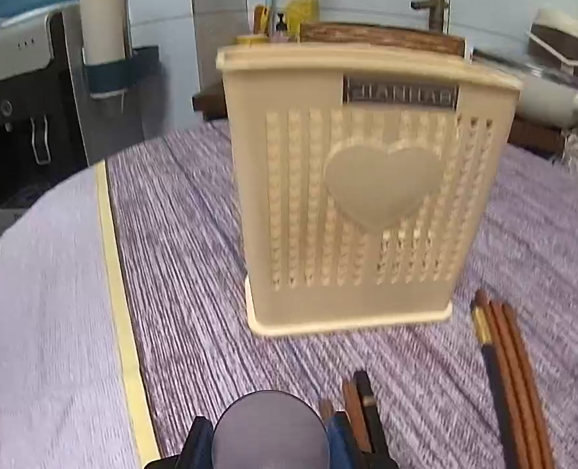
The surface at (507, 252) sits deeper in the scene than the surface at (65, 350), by 9.5 cm.
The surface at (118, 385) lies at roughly 19.8 cm from the camera.
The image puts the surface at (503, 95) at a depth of 16.3 cm.
